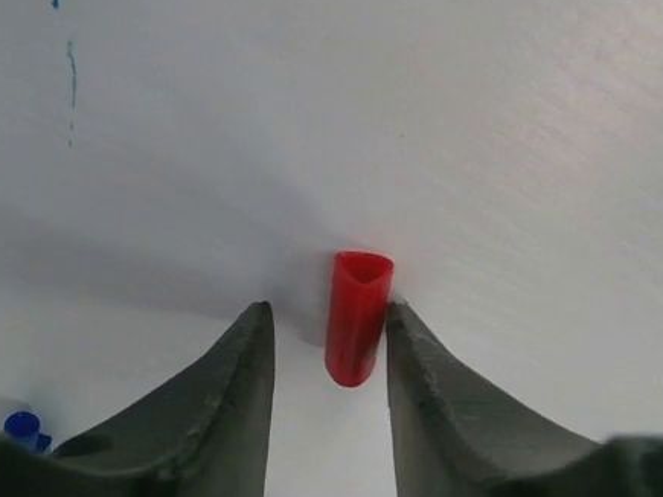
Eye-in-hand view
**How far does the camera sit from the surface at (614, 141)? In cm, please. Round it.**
12 centimetres

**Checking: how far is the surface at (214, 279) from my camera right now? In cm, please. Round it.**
15 centimetres

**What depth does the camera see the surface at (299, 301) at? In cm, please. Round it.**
15 centimetres

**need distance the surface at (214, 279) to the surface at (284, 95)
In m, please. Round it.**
0.05 metres

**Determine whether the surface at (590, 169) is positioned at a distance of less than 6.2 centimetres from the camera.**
nope

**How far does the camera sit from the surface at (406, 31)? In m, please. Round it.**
0.12 metres

